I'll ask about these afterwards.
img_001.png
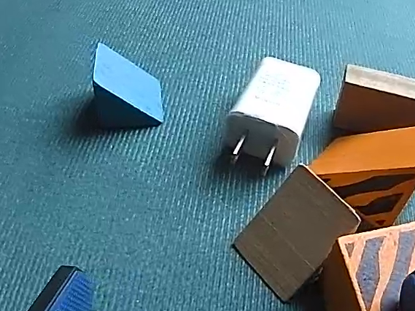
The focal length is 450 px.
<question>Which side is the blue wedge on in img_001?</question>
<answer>left</answer>
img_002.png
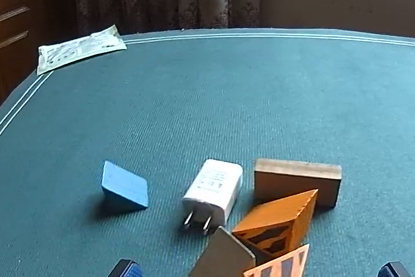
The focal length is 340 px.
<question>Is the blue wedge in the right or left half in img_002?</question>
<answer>left</answer>
